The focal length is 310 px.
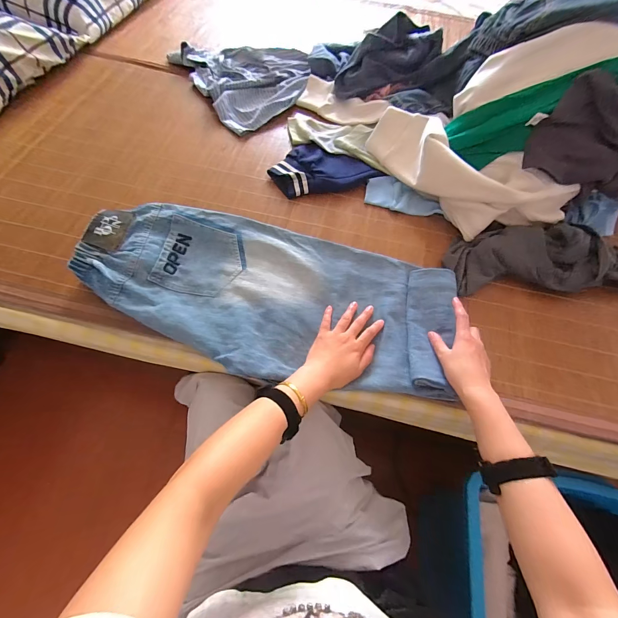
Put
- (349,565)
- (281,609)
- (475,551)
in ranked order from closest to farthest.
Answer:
(281,609), (349,565), (475,551)

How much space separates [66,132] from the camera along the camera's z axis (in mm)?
720

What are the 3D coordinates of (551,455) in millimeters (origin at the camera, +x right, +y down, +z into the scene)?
(391, 236, 504)

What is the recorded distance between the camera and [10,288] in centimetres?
52.5

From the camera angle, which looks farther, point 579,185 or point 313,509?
point 579,185

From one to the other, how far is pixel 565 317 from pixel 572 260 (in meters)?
0.107

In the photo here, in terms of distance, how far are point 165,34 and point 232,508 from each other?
1.232 m

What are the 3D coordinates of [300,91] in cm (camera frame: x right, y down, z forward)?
(-2.3, -56.7, 81.6)

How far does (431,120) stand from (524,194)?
0.249 metres

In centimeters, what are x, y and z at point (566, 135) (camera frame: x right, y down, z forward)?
(44.0, -29.6, 53.4)

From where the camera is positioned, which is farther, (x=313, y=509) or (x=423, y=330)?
(x=423, y=330)

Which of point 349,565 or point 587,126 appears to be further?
point 587,126

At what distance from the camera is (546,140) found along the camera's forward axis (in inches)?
21.49

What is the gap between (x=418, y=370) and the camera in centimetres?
48.5

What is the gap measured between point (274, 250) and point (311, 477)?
0.384 metres

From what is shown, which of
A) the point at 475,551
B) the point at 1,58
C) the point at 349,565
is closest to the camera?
the point at 349,565

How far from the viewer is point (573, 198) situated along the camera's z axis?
57.9 cm

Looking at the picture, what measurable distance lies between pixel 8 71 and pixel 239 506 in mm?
1012

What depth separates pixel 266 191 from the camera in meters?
0.672

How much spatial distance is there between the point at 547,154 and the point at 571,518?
0.563 m

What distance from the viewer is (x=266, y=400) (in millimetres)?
383

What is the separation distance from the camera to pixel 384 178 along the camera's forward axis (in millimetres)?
700

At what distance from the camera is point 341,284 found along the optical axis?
22.26 inches
